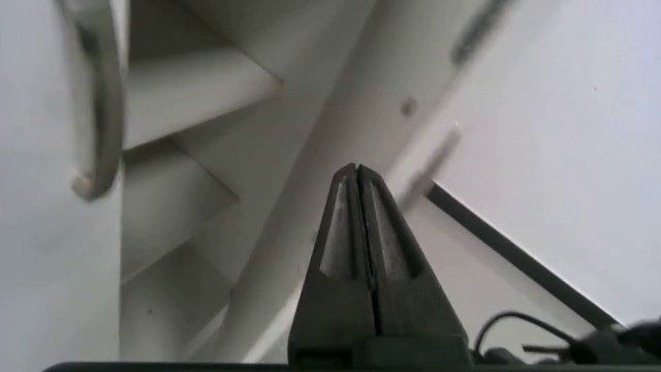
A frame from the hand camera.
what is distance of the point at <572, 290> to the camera About 36.0 inches.
